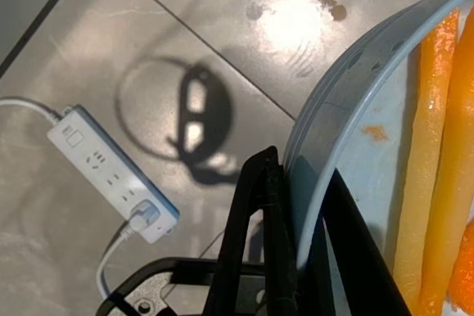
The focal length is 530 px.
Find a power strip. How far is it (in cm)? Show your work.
Location: (79, 138)
Opposite edges: (62, 119), (169, 231)
Size in pixels = √((169 - 62)² + (231 - 119)²) = 155 px
Real size ≈ 20.8 cm
Distance = focal length × real size / size in pixels = 530 × 20.8 / 155 = 71.1 cm
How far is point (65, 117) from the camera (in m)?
0.706
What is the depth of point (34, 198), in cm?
76.3
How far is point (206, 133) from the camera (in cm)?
75.0
